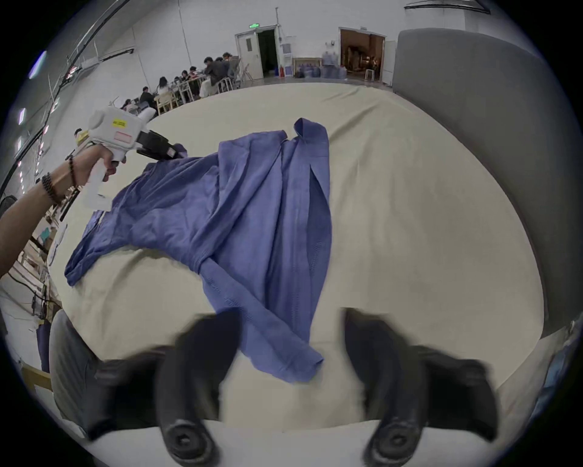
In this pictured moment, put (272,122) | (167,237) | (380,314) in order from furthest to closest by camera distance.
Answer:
(272,122)
(167,237)
(380,314)

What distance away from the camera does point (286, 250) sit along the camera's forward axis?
18.5cm

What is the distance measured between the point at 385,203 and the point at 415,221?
1.96 inches

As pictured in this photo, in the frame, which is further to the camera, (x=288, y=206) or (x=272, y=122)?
(x=272, y=122)

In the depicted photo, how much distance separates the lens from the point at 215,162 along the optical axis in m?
0.277

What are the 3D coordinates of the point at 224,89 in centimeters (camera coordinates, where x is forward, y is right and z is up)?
(339.7, -182.6, 392.5)

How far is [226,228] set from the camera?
20.0cm

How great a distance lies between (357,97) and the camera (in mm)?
577

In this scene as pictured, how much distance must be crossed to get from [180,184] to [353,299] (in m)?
0.317

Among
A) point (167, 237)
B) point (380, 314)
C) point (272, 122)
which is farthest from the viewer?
point (272, 122)

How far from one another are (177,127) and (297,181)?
0.702 metres

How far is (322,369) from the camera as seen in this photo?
124mm

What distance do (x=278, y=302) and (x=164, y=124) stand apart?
1.114m

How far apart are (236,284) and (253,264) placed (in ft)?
0.093

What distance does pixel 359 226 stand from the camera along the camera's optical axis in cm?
20.1

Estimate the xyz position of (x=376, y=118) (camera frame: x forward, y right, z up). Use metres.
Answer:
(0.413, 0.263, 0.354)

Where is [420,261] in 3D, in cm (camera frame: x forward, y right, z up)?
(16.7, 15.4, -3.3)

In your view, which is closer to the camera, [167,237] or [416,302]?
[416,302]

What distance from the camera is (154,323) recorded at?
0.467ft

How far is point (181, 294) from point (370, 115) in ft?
2.078

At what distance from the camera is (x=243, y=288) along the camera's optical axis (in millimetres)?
157

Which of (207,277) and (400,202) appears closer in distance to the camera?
(207,277)

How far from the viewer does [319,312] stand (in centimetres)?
15.3
